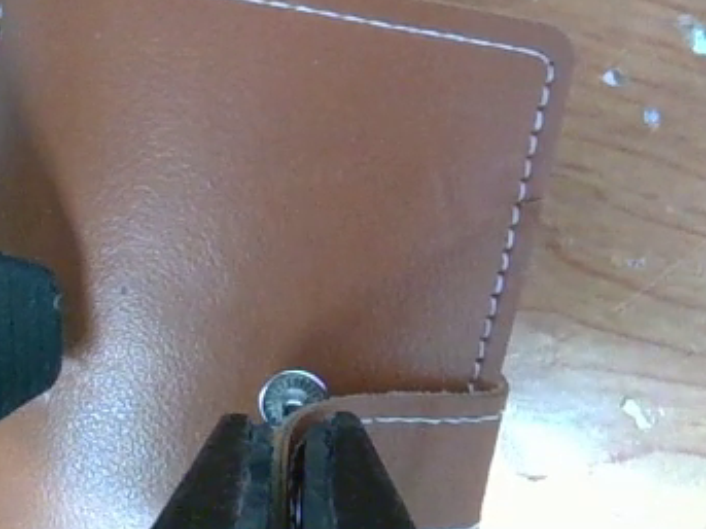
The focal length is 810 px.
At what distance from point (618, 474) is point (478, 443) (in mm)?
32

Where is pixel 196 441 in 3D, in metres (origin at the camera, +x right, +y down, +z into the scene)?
(-0.020, 0.022, 0.104)

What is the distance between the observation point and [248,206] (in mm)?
98

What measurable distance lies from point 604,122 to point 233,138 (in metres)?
0.052

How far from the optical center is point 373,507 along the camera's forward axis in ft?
0.232

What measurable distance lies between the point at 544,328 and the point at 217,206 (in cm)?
5.3

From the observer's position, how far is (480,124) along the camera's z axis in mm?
98

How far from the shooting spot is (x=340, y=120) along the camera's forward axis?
9.6 centimetres

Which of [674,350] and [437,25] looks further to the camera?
[674,350]

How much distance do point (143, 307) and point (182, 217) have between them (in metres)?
0.013

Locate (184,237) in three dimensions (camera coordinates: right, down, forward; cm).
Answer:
(-2.1, -0.3, 9.9)

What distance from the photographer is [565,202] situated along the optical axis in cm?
11.7

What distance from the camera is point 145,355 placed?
0.337ft

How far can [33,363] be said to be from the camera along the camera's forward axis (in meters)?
0.097

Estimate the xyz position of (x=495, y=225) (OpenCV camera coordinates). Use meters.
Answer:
(0.017, -0.005, 0.102)

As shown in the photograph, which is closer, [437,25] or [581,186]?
[437,25]

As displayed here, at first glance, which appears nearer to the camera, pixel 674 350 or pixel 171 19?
pixel 171 19

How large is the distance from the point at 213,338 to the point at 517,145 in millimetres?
45

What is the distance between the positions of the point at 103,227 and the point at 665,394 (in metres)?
0.083

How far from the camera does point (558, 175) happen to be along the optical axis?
11.6 centimetres

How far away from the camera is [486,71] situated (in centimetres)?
9.7
